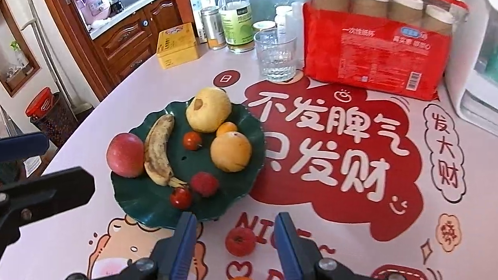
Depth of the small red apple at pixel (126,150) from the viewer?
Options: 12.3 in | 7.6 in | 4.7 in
12.3 in

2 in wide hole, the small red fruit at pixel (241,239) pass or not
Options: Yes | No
Yes

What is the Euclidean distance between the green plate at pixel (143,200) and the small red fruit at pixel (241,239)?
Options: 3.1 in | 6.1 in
6.1 in

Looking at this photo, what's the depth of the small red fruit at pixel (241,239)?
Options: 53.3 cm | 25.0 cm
25.0 cm

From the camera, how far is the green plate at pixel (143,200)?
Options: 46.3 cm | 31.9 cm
31.9 cm

